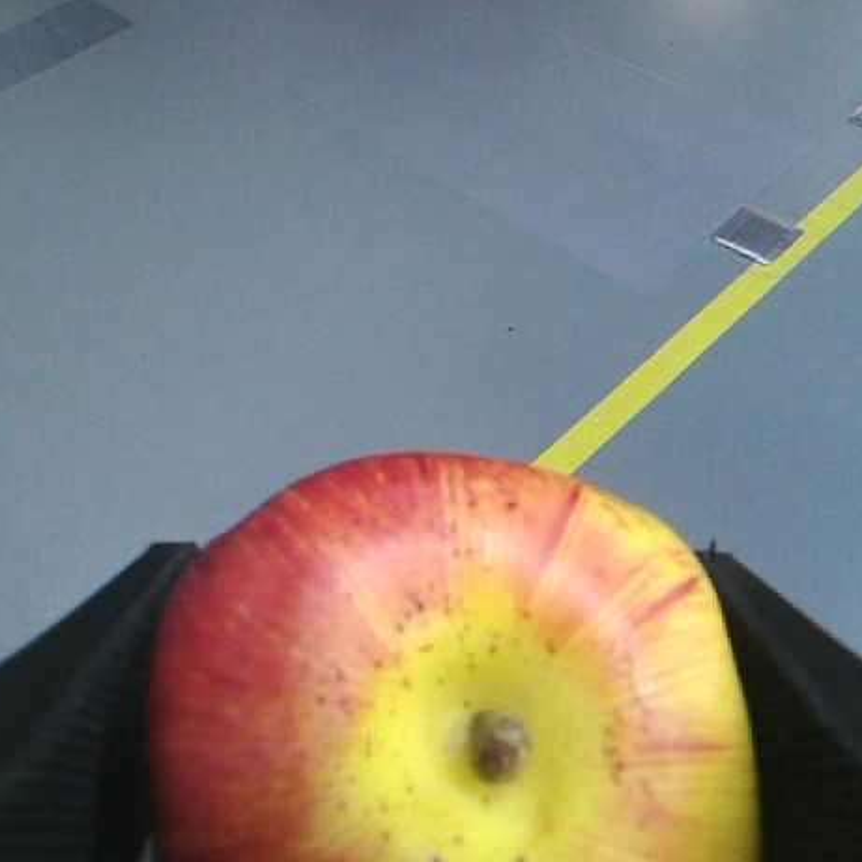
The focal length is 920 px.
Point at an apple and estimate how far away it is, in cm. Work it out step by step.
Position in the image: (442, 657)
Endpoints: (156, 657), (732, 657)
Size in the image = 732 - 156 = 576 px
Actual size ≈ 6.1 cm
Depth = focal length × actual size / size in the image = 920 × 6.1 / 576 = 9.7 cm
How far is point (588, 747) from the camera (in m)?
0.09
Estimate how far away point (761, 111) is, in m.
1.85
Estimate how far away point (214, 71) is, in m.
2.11
